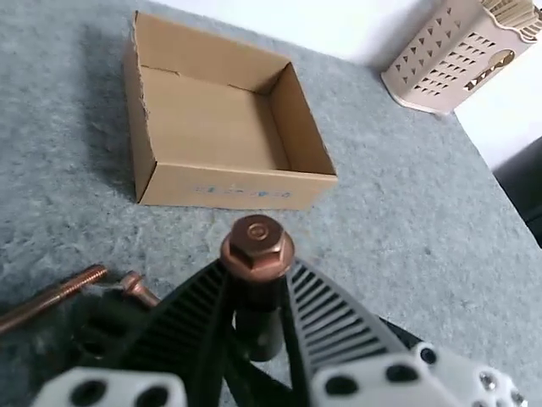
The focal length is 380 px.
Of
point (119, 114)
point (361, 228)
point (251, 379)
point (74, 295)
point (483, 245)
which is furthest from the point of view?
point (483, 245)

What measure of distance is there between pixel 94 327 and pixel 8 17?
259 mm

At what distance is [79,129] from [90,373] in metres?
0.243

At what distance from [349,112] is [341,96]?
0.029 m

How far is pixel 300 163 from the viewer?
1.172ft

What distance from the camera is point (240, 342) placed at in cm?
13.1

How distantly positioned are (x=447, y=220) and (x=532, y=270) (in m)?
0.152

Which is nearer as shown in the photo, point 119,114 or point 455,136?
point 119,114

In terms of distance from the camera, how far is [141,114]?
258 mm

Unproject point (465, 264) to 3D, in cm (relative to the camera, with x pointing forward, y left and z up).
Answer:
(43.1, -21.8, -7.0)

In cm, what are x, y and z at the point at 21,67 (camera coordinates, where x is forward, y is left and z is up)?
(28.0, 18.3, 9.9)

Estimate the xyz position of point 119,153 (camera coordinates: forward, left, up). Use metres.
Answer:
(0.283, 0.112, 0.037)

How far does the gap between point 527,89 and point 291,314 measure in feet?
2.637

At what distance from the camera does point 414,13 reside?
1.738 feet

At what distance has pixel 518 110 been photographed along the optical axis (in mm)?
760

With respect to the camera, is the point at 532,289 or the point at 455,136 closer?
the point at 532,289

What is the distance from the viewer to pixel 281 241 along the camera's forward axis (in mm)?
110

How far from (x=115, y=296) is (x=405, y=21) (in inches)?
20.57

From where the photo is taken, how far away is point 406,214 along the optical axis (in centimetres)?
42.7

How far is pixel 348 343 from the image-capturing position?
0.085m

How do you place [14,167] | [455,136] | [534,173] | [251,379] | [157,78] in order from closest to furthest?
1. [251,379]
2. [14,167]
3. [157,78]
4. [455,136]
5. [534,173]

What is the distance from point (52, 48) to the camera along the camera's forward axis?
0.304m

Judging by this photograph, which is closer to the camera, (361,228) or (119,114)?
(119,114)
